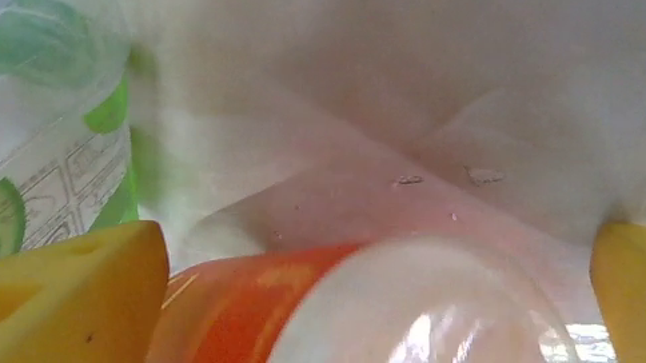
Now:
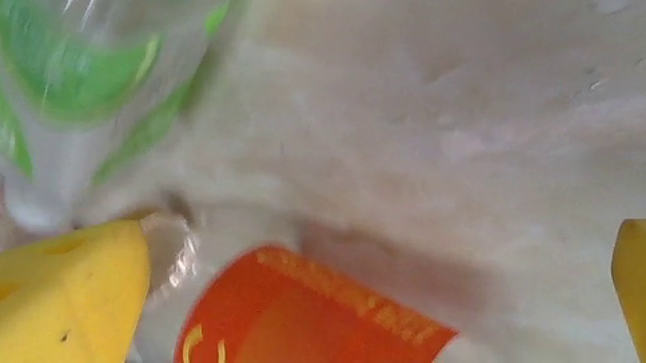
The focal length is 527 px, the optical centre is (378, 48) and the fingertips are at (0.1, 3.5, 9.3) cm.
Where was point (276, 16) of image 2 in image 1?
[201, 75]
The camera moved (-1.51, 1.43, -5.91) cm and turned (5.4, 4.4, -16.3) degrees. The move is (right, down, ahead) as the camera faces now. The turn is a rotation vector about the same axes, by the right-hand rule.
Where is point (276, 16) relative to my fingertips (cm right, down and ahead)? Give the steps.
Match in image 1: (201, 75)
Lens distortion: small
With the camera's turn undone = (201, 75) rotated by (-5.4, -4.4, 16.3) degrees = (147, 67)
Shift in x = 147 - 276 = -129 px
Pixels from centre = 147 - 378 = -231 px
Depth = (focal length * move right - pixels from centre * move ahead) / shift = (527 * (-1.51) - (-231) * (-5.91)) / (-129) = (-795.77 - 1365.21) / (-129) = -2160.98 / (-129) = 16.8 cm
Right of the camera = (x - centre x) * depth / focal length = (276 - 378) * 16.8 / 527 = -3.3 cm
Down from the camera = (y - centre y) * depth / focal length = (16 - 48) * 16.8 / 527 = -1.0 cm
From the fingertips = (right, down, depth) - fingertips = (-3.3, -1.0, 16.8) - (0.1, 3.5, 9.3) = (-3.4, -4.5, 7.5) cm
If I closed now, would that point be between the fingertips? no
